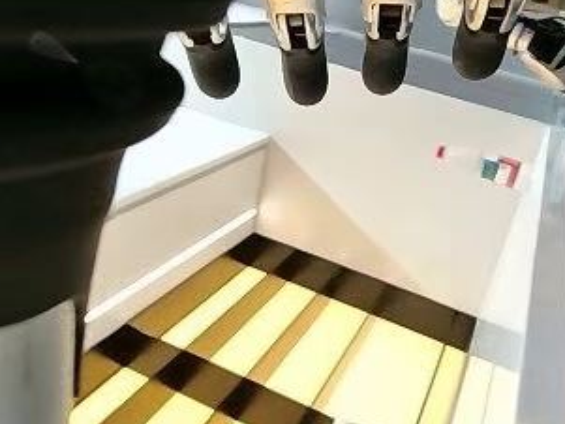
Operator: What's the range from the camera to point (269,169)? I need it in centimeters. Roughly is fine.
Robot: 152 cm
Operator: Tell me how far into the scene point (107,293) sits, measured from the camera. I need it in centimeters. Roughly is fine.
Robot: 114 cm
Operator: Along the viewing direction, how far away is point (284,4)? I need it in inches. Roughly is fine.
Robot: 6 in
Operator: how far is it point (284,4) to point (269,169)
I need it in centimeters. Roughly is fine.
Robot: 137 cm
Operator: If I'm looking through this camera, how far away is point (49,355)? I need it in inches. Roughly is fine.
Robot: 3 in
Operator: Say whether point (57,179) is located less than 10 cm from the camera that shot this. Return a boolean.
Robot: True
